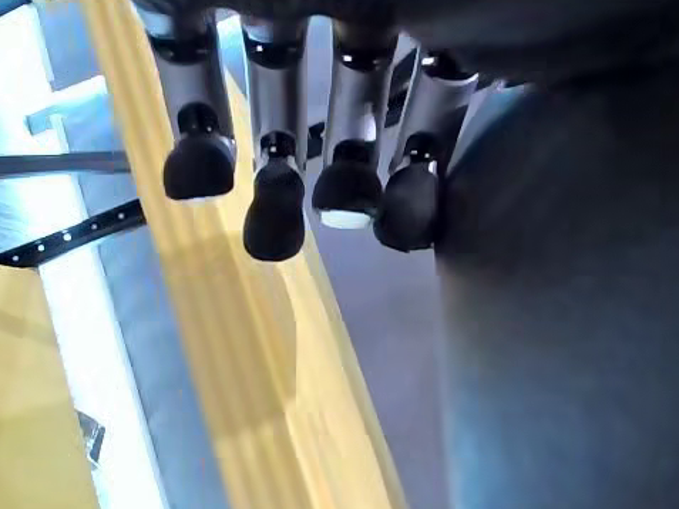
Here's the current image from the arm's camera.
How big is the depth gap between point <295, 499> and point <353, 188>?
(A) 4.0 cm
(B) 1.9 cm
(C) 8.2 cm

C

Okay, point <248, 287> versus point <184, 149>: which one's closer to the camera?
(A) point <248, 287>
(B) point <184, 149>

B

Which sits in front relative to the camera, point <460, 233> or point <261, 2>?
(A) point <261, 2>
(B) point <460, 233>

A

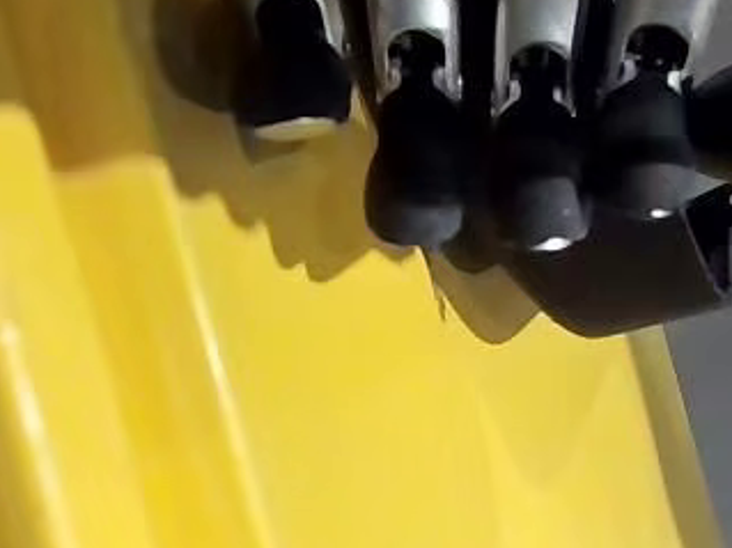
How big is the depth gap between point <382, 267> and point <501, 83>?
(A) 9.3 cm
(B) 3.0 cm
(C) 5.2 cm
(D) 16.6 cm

B

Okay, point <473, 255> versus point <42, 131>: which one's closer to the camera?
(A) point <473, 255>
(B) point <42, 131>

B

